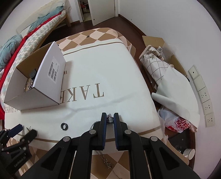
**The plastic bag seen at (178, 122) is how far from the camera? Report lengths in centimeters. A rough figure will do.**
36 cm.

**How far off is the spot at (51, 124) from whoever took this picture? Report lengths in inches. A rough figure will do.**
5 in.

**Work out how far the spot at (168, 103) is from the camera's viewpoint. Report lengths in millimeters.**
408 mm.

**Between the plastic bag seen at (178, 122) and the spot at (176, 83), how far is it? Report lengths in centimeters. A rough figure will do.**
24 cm.

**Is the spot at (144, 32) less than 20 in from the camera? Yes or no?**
No.

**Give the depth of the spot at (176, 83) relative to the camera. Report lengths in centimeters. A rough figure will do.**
41 cm.

